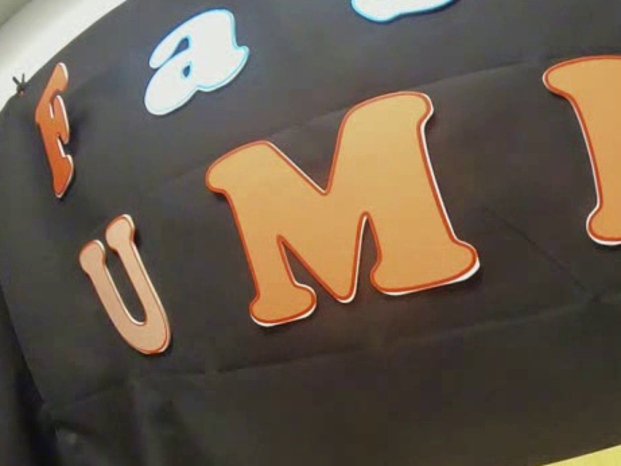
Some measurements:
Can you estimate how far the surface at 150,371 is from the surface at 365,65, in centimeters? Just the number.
80.4
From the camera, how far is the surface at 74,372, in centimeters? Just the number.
98.6
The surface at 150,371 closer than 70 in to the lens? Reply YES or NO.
YES.
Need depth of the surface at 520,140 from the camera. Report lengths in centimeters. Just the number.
55.4
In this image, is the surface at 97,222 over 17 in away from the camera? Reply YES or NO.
YES.
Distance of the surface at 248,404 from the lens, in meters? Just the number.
0.740
